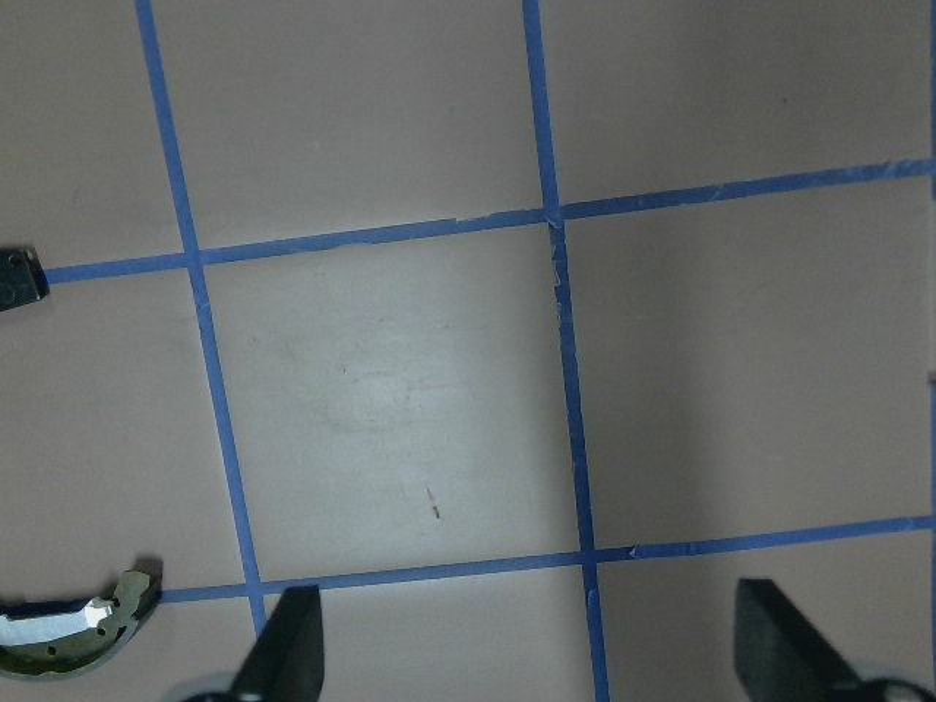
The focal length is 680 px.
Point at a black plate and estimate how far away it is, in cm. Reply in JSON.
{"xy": [16, 274], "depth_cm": 44.5}
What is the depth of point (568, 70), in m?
0.42
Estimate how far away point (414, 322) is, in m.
0.45
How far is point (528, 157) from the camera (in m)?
0.43
